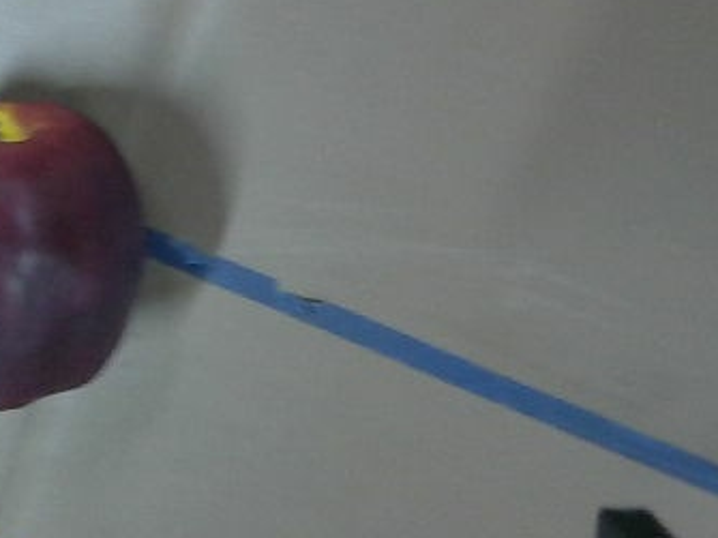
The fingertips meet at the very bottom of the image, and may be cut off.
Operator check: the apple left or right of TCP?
I'm going with left.
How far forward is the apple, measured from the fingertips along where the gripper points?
102 mm forward.
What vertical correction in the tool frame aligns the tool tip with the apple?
About 35 mm up.
